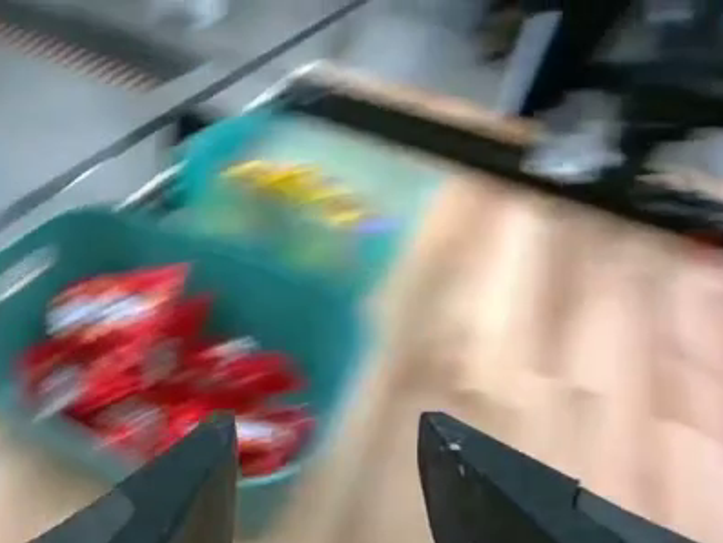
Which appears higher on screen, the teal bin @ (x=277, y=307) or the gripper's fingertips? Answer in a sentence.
In the photo, the teal bin @ (x=277, y=307) appears higher than the gripper's fingertips.
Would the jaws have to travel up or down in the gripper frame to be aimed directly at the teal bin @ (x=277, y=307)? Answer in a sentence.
In the gripper's own frame, pointing straight at the teal bin @ (x=277, y=307) requires the gripper to move down.
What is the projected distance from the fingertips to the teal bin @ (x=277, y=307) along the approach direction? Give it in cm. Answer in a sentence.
Along where the gripper points, the separation between its tips and the teal bin @ (x=277, y=307) is 25 cm.
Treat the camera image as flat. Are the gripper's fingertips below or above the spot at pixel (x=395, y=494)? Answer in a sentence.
In the camera image, the gripper's fingertips are above the spot at pixel (x=395, y=494).
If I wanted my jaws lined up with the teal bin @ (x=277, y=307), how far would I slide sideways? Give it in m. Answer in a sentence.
The lateral offset of the teal bin @ (x=277, y=307) from the gripper fingertips is 0.01 m to the left.
